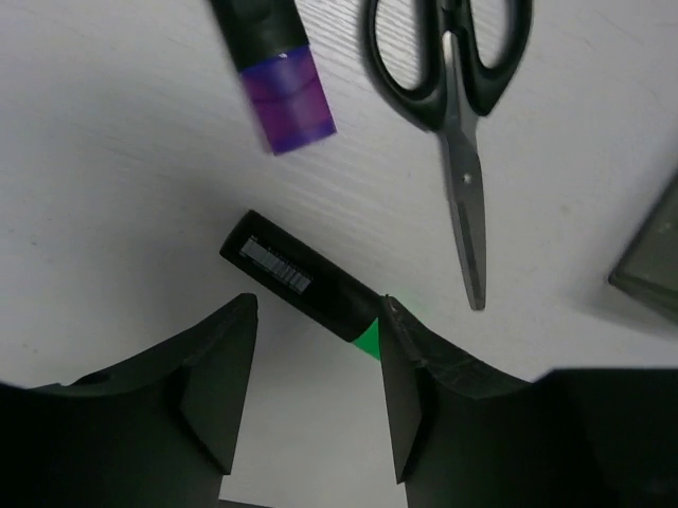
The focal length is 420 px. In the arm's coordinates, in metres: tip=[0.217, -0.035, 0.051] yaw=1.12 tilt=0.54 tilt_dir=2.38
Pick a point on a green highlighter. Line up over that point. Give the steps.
Green highlighter: pixel (260, 248)
Spot straight below the gripper: (306, 272)
Gap right in the image ≈ -0.019 m
Gap up in the image ≈ 0.011 m
Image right, in the arm's axes = (cos(yaw), sin(yaw)) = (cos(1.12), sin(1.12)) = (0.436, 0.900)
Image up, in the arm's axes = (-sin(yaw), cos(yaw)) = (-0.900, 0.436)
Move = gap right × image right + gap up × image up = -0.019 × (0.436, 0.900) + 0.011 × (-0.900, 0.436) = (-0.018, -0.012) m
New position = tip + move = (0.217, -0.035) + (-0.018, -0.012) = (0.199, -0.047) m
Length of the move = √((-0.018)² + (-0.012)²) = 0.022 m
Lined up to begin with (within 0.02 m)? 0.022 ≥ 0.02, so no
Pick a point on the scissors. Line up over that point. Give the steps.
Scissors: pixel (458, 90)
Spot straight below the gripper: (306, 272)
Gap right in the image ≈ 0.063 m
Gap up in the image ≈ 0.073 m
Image right, in the arm's axes = (cos(yaw), sin(yaw)) = (cos(1.12), sin(1.12)) = (0.436, 0.900)
Image up, in the arm's axes = (-sin(yaw), cos(yaw)) = (-0.900, 0.436)
Move = gap right × image right + gap up × image up = 0.063 × (0.436, 0.900) + 0.073 × (-0.900, 0.436) = (-0.038, 0.089) m
New position = tip + move = (0.217, -0.035) + (-0.038, 0.089) = (0.179, 0.054) m
Length of the move = √((-0.038)² + 0.089²) = 0.097 m
Lined up to begin with (within 0.02 m)? 0.097 ≥ 0.02, so no
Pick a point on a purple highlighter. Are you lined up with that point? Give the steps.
Purple highlighter: pixel (265, 34)
Spot straight below the gripper: (306, 272)
Gap right in the image ≈ -0.012 m
Gap up in the image ≈ 0.090 m
Image right, in the arm's axes = (cos(yaw), sin(yaw)) = (cos(1.12), sin(1.12)) = (0.436, 0.900)
Image up, in the arm's axes = (-sin(yaw), cos(yaw)) = (-0.900, 0.436)
Move = gap right × image right + gap up × image up = -0.012 × (0.436, 0.900) + 0.090 × (-0.900, 0.436) = (-0.086, 0.028) m
New position = tip + move = (0.217, -0.035) + (-0.086, 0.028) = (0.131, -0.007) m
Length of the move = √((-0.086)² + 0.028²) = 0.090 m
Lined up (within 0.02 m)? 0.090 ≥ 0.02, so no
